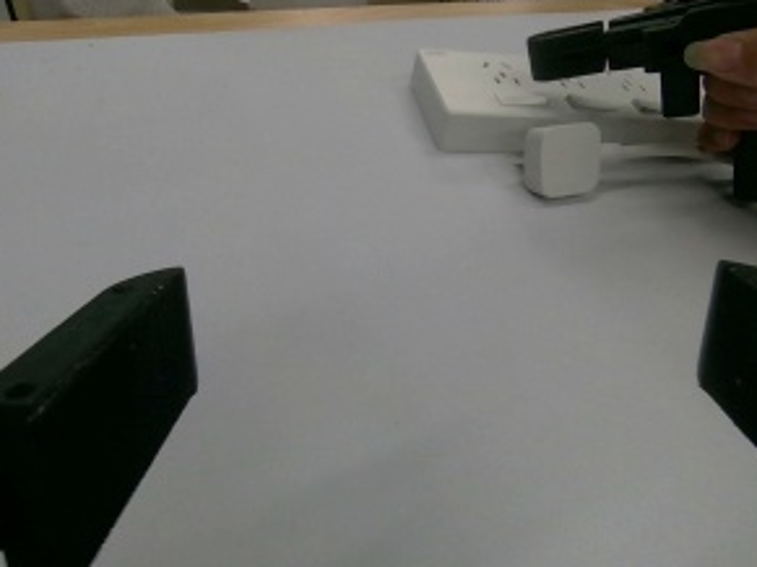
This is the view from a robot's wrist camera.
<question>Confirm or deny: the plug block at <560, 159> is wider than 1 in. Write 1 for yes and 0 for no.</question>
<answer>1</answer>
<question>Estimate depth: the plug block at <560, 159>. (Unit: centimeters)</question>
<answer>Approximately 28.5 cm.</answer>
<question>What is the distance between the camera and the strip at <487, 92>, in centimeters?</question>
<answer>Roughly 32.8 cm.</answer>
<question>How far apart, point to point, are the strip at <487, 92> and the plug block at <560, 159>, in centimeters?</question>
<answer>About 6.9 cm, straight-line.</answer>
